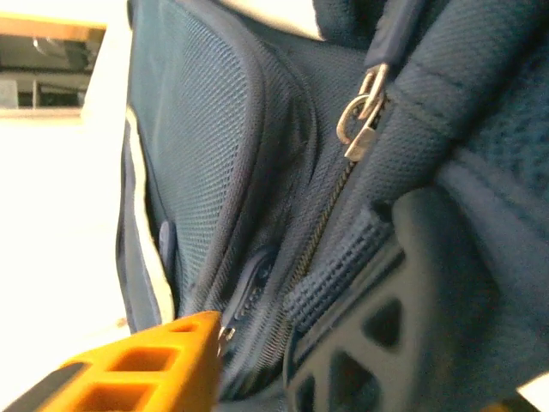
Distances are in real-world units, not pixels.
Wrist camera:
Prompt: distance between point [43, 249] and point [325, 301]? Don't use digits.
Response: Seven hundred fifty-three millimetres

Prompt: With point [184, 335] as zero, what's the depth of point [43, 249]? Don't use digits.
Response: Five hundred ninety-nine millimetres

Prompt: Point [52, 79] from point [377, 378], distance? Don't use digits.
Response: Three thousand six hundred seventy-eight millimetres

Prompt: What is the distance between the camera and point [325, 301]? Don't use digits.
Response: Ninety-five millimetres

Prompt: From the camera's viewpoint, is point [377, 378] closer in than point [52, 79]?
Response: Yep

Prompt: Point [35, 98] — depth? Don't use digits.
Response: Two thousand nine hundred seventeen millimetres

